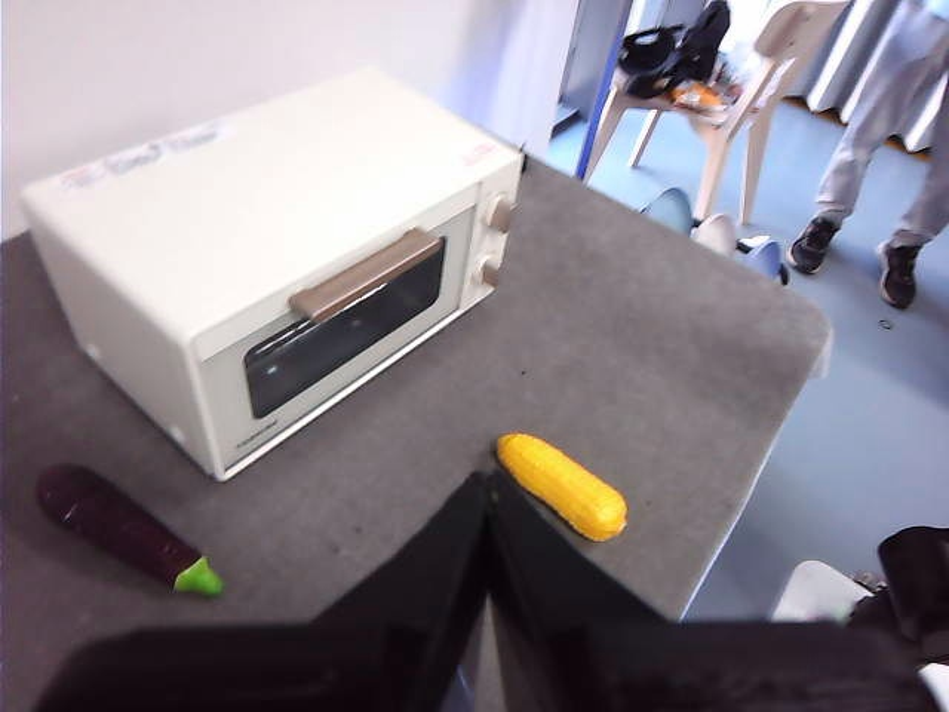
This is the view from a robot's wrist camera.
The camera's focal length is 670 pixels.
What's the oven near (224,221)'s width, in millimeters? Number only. 267
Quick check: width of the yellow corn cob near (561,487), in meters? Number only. 0.047
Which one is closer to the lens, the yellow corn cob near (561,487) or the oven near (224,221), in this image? oven
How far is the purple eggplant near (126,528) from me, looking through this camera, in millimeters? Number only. 510
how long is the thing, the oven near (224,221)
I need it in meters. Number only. 0.392
